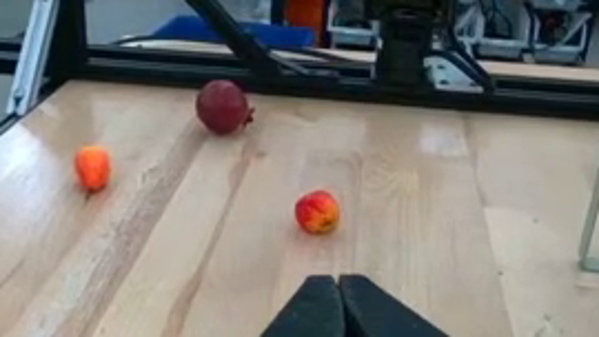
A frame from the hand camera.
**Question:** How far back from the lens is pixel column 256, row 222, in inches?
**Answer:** roughly 20.3 inches

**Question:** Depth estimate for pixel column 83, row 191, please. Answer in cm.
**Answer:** roughly 54.7 centimetres

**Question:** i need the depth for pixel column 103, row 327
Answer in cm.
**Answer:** roughly 40.1 centimetres

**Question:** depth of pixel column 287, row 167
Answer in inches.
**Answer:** roughly 23.8 inches

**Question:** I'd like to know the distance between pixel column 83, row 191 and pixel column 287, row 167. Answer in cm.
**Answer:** roughly 16.8 centimetres

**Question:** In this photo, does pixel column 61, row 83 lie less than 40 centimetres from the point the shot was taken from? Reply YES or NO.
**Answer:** NO

